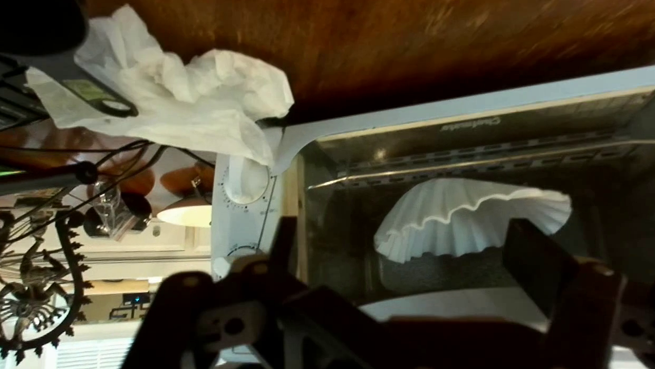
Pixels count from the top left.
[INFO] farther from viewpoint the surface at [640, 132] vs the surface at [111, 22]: The surface at [640, 132].
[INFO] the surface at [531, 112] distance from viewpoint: 28.4cm.
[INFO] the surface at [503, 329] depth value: 9.1cm.
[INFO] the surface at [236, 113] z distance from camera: 26.2cm.
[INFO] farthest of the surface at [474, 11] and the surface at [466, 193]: The surface at [466, 193].
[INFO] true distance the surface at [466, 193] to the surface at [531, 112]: 7.6cm.
